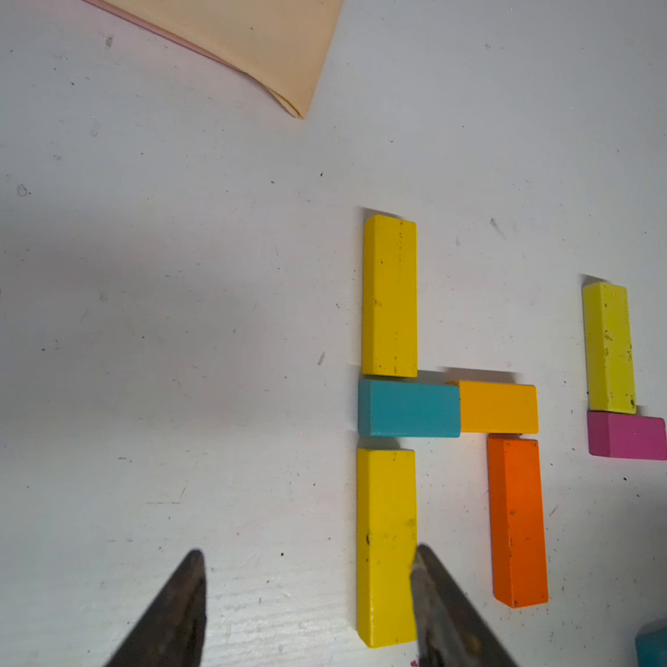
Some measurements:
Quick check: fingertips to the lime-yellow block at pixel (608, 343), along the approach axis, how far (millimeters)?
191 mm.
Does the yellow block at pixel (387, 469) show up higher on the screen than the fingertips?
Yes.
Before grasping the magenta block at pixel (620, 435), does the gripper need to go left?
No.
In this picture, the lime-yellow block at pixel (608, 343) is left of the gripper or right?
Right.
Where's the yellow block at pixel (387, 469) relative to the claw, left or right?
Right.
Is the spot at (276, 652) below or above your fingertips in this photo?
Below.
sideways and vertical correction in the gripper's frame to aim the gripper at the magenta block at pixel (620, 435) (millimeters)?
Right 219 mm and down 88 mm.
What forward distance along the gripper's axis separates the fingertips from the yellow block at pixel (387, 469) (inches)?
3.9 in.
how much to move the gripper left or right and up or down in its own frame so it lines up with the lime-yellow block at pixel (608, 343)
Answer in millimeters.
Right 220 mm and down 40 mm.
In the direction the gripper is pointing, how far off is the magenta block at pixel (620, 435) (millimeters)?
154 mm.
